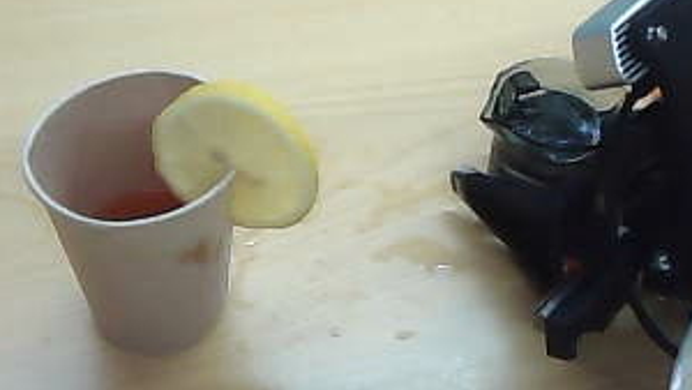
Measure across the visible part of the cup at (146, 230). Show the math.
True span ≈ 10.8 cm
Edges: (96, 81), (185, 346)
Span in pixels = √((185 − 96)² + (346 − 81)²) = 280 px
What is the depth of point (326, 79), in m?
0.532
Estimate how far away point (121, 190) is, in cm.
40.7
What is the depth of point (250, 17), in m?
0.564
